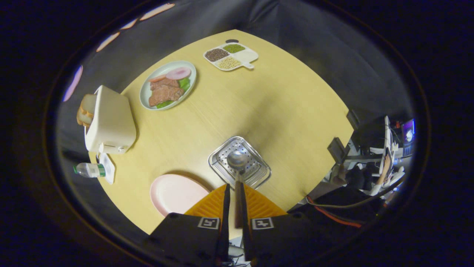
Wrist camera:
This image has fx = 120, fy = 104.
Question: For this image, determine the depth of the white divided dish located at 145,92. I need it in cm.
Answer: ~27.8 cm.

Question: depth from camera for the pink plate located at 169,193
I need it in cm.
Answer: ~26.0 cm.

